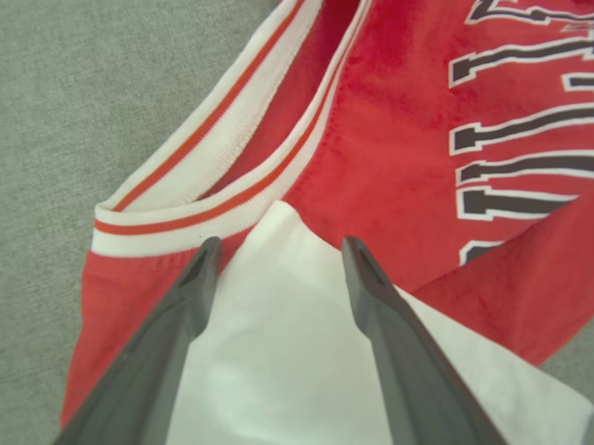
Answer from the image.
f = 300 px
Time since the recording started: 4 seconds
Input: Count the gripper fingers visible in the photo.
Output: Two fingers
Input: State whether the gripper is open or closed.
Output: The gripper is open, with a gap between its fingers.
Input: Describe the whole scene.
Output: A red garment with white sections, striped trim and dark lettering outlined in white lies on a grey, fabric-like surface. Two dark gripper fingers reach in from the bottom of the view, over the garment.
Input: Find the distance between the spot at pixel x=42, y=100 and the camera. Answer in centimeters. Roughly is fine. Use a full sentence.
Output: Seen from the camera, the spot at pixel x=42, y=100 lies at a depth of 11 centimeters.
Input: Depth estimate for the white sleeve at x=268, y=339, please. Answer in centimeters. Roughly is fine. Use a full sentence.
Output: From where the picture was taken, the white sleeve at x=268, y=339 is about 11 centimeters away.
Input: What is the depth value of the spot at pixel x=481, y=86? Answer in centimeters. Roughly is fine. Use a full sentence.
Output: Judging by eye, the spot at pixel x=481, y=86 is 12 centimeters from the camera.
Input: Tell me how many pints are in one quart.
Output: 2 pints
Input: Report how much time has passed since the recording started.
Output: 4 seconds
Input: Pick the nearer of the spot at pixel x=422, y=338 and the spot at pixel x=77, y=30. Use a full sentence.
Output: The spot at pixel x=422, y=338 and the spot at pixel x=77, y=30 differ in depth, and the closer of them is the spot at pixel x=422, y=338.
